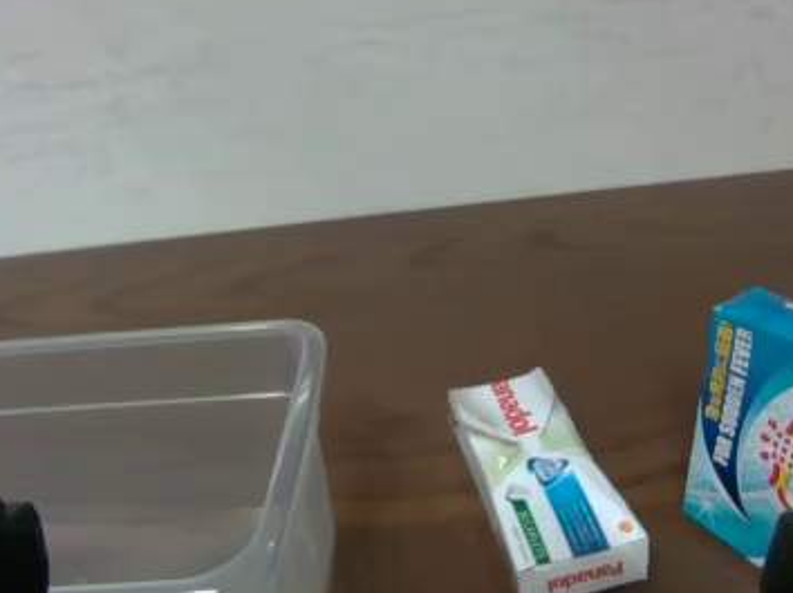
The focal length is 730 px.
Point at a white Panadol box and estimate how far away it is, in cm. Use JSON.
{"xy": [572, 535], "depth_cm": 27.0}
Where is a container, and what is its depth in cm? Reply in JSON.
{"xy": [133, 428], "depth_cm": 31.8}
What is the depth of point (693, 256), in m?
0.502
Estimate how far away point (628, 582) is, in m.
0.274
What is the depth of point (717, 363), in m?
0.269
